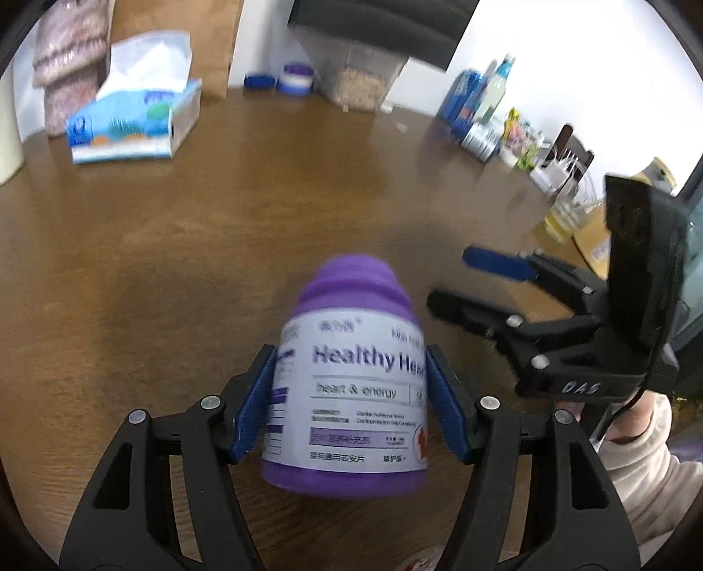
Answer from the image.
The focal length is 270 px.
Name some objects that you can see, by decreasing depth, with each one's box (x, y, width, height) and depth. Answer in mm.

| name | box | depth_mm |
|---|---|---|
| clear glass bottle | [474, 54, 41, 70] | 478 |
| blue can | [440, 70, 44, 55] | 472 |
| blue can | [451, 76, 37, 65] | 430 |
| clear plastic container | [295, 26, 113, 86] | 340 |
| blue lid | [244, 74, 32, 16] | 339 |
| clear plastic container | [544, 177, 59, 66] | 336 |

